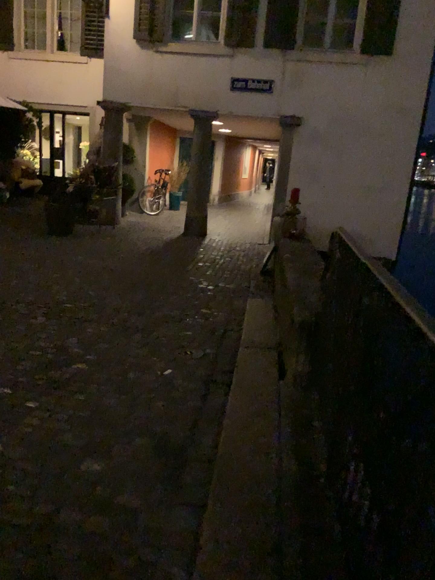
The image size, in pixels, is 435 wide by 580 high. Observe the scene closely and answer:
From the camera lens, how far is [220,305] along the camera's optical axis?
16.2 ft

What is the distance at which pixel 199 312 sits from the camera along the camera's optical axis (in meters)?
4.64

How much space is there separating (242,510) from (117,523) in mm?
485

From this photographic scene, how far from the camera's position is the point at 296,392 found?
2.94 meters

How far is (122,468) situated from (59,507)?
1.14 feet

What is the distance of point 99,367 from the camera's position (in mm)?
3197

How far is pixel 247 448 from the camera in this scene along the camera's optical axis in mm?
2305

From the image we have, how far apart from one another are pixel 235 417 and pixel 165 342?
1.33 meters

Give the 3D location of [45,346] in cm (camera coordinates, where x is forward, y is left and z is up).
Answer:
(339, 121, -45)

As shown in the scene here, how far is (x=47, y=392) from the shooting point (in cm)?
278

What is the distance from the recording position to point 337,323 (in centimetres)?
236

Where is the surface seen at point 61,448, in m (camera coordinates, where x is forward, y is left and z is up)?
(2.25, 0.73, -0.77)

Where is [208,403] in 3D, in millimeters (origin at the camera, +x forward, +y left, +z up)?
(2916, 50, -728)

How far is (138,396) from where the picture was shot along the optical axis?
2.88 m

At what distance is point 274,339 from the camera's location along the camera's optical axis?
152 inches

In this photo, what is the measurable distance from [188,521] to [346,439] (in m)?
0.71
